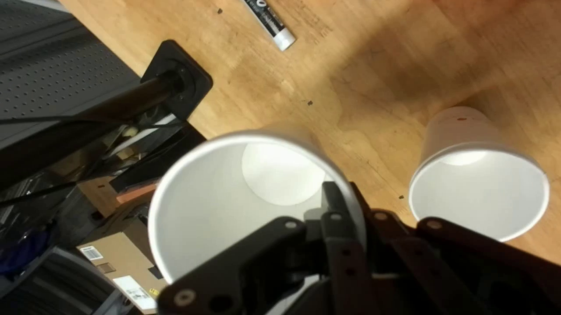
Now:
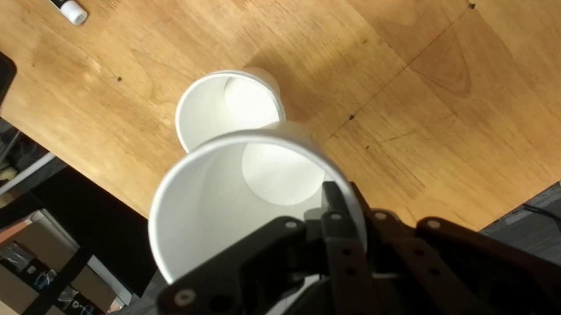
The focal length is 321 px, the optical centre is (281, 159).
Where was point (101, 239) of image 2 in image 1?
hidden
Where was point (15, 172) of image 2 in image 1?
[137, 130]
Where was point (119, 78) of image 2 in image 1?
[309, 102]
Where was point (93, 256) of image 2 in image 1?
hidden
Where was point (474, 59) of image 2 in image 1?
out of view
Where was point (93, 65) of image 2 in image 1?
[286, 87]
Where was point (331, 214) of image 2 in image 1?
on the gripper
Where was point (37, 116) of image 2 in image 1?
[221, 126]
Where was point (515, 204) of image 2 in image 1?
out of view
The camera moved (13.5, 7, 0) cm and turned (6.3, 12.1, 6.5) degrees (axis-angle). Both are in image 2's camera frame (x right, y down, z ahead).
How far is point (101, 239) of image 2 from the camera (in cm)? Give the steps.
In image 1: hidden, so can't triangulate
Estimated depth ≈ 108.6 cm
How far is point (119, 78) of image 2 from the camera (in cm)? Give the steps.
In image 1: (309, 102)
Lens distortion: small
Without the rotation = (309, 102) rotated by (-6.3, -12.1, -6.5) degrees = (236, 139)
Disparity in x = 236 - 119 = 117 px
Pixels from centre = 236 - 281 = -45 px
Depth = (focal length * move right - pixels from centre * move ahead) / disparity = (321 * 13.5 - (-45) * 0) / 117 = (4333.5 - 0) / 117 = 4333.5 / 117 = 37.0 cm
